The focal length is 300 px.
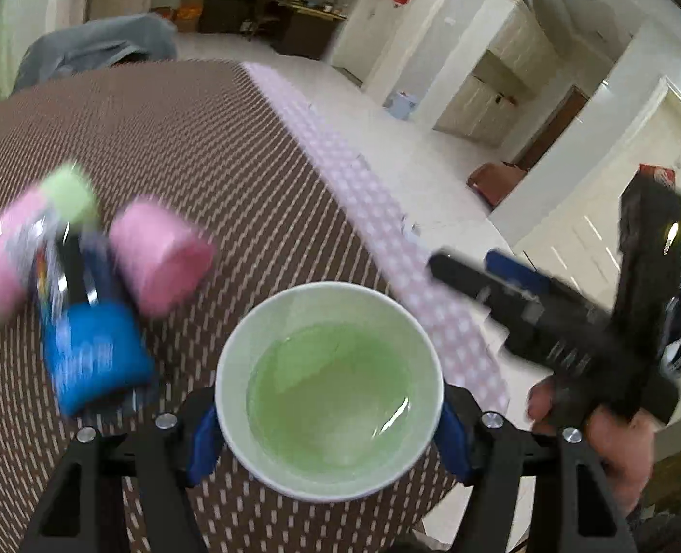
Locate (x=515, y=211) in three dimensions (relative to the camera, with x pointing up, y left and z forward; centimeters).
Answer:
(54.6, -145.0, 211.6)

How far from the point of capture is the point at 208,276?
21.5 centimetres

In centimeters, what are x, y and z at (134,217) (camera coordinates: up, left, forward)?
(4.0, 13.4, 15.8)

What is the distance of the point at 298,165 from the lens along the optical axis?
13.49 inches

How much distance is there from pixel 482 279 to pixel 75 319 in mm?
199

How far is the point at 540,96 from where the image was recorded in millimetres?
3139

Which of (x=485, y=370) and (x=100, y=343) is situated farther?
(x=485, y=370)

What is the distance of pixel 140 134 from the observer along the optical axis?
27.2 cm

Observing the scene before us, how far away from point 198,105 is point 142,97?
0.102 meters

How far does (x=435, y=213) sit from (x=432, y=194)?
9.20 inches

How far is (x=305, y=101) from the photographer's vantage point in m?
0.477

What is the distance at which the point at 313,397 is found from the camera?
9.5 centimetres

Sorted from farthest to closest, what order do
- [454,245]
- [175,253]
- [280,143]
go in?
[454,245], [280,143], [175,253]

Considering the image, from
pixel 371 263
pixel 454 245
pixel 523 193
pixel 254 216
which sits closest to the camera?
pixel 254 216

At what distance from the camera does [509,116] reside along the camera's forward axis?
355.5cm

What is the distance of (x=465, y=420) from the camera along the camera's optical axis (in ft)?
0.253

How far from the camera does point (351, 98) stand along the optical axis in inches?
106.71

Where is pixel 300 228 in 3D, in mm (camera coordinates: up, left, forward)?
(46, 38, 283)

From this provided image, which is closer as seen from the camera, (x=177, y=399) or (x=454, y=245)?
(x=177, y=399)

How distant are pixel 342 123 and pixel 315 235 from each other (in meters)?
2.282

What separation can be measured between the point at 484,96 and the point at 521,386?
356.6 cm

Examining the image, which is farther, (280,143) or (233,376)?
(280,143)

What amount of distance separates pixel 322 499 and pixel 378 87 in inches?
138.71
